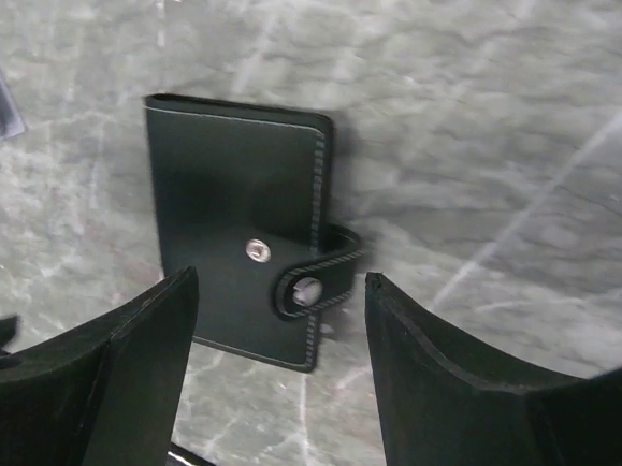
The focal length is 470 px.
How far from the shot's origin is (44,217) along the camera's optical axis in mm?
246

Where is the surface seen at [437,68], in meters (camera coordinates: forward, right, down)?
(0.141, 0.038, -0.050)

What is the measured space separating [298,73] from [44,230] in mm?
178

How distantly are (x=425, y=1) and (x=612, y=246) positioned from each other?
9.3 centimetres

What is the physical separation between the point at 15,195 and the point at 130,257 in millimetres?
79

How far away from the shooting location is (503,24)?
0.130 metres

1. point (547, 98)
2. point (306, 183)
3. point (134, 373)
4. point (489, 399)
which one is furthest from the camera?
point (306, 183)

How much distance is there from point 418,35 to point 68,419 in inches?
5.16

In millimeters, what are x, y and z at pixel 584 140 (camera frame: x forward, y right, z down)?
(135, 78, -27)

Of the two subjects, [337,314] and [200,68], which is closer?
[200,68]

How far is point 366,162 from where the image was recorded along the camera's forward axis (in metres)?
0.163

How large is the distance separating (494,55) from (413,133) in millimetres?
33

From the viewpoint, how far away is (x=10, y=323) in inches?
6.92

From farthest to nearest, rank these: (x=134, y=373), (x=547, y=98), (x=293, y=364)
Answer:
(x=293, y=364)
(x=547, y=98)
(x=134, y=373)

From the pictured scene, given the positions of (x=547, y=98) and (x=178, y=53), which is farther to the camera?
(x=178, y=53)

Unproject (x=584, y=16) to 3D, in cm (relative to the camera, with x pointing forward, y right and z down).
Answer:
(12.2, 7.2, -5.7)

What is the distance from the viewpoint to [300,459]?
0.247 m

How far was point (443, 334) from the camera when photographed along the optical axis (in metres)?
0.093

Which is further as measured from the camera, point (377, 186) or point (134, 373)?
point (377, 186)

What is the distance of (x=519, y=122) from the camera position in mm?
139

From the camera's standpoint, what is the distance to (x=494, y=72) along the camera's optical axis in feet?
0.445

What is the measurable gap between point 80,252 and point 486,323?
0.204 meters

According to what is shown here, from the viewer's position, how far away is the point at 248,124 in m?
0.156
